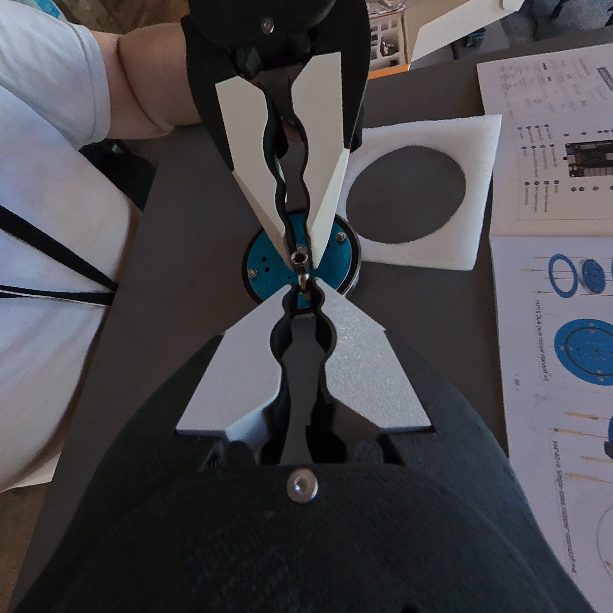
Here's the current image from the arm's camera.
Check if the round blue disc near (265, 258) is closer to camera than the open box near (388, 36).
Yes
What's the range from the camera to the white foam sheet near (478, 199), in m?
0.179
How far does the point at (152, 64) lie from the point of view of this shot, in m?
0.276
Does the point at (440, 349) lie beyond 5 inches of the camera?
Yes
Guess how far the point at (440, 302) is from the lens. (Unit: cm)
18.4
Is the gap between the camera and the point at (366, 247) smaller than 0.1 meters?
No
